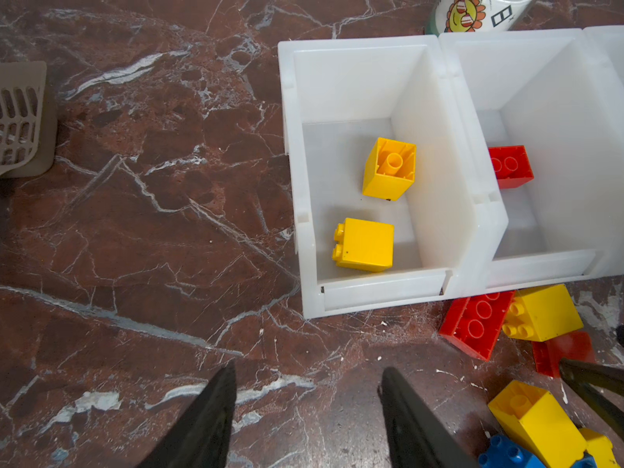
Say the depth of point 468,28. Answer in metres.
0.256 metres.
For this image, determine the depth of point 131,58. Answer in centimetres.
26.5 centimetres.
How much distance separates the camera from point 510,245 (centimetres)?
24.5 centimetres.
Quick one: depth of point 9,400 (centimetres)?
18.7 centimetres.
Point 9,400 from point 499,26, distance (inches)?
19.7 inches.
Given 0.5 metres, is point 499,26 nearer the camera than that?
Yes.
